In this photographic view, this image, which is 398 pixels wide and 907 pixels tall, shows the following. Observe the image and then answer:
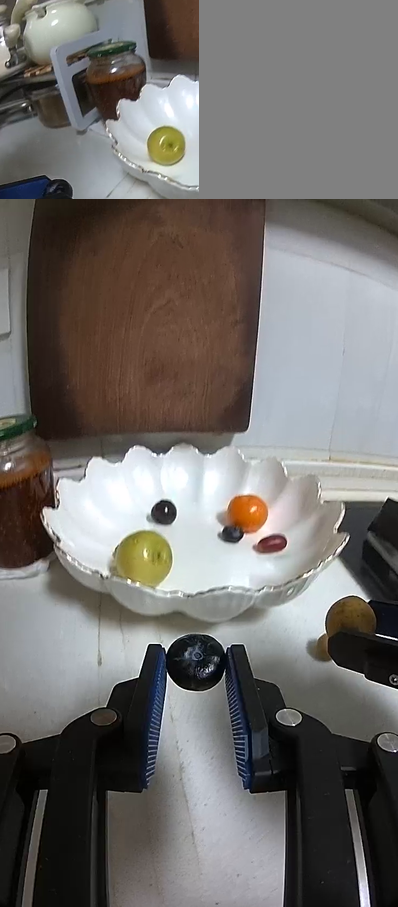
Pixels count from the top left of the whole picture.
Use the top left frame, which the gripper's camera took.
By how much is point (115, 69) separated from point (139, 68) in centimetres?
4.0

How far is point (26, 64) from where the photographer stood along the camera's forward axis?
555 mm

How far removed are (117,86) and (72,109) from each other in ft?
0.305

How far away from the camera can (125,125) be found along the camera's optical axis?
318 millimetres

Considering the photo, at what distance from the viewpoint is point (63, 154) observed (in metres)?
0.396

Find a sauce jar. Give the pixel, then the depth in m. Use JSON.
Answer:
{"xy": [116, 80], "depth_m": 0.365}

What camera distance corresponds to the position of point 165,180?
17.3cm

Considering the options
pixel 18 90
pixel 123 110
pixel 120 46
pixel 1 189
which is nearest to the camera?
pixel 1 189

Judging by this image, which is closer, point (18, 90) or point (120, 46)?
point (120, 46)

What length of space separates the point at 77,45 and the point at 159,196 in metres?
0.289

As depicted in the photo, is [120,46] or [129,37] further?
[129,37]

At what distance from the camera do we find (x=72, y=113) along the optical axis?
0.410 m

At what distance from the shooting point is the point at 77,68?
0.416 metres

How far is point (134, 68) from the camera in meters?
0.371

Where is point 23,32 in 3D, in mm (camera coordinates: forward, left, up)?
(468, 165, 147)

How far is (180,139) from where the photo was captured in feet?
0.872

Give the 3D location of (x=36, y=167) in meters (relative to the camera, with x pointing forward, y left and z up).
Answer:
(0.385, 0.112, -0.108)

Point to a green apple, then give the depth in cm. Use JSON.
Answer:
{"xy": [166, 145], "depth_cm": 26.4}

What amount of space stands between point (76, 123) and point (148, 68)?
0.658ft
